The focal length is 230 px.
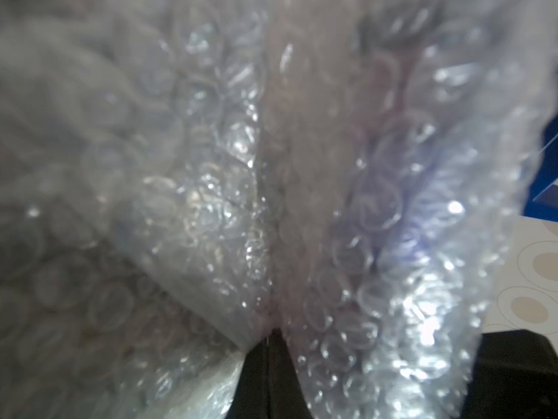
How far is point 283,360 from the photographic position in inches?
2.97

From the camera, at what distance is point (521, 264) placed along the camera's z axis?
1.832 ft

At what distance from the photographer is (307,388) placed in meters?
0.084

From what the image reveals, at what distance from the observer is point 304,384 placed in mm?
85

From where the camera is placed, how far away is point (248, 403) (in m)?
0.061

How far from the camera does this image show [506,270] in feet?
1.910

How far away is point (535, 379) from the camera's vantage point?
3.99 inches

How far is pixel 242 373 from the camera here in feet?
0.229

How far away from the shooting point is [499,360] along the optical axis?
0.344 ft
